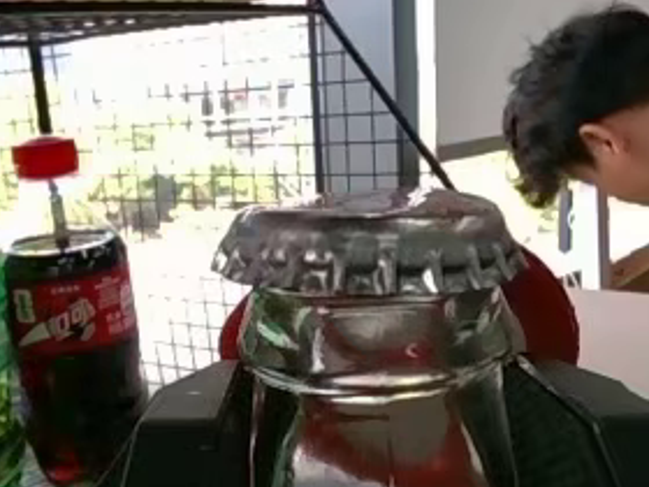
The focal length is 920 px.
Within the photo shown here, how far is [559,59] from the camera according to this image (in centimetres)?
103.4

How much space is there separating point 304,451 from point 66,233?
351 millimetres

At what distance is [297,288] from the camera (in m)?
0.089

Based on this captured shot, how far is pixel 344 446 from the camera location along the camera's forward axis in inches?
3.59

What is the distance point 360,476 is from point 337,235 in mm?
25

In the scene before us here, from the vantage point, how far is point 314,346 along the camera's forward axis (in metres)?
0.090

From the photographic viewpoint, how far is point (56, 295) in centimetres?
41.1

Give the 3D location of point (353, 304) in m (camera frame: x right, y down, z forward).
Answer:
(0.003, 0.006, 0.088)

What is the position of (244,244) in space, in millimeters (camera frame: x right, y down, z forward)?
(-8, 0, 93)

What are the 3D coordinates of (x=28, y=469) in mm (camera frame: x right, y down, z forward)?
(-145, 111, 435)

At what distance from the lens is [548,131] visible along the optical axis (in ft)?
3.375

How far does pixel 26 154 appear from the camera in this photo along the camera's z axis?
409mm

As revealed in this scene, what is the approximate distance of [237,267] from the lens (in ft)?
0.307

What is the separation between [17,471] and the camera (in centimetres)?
41.3
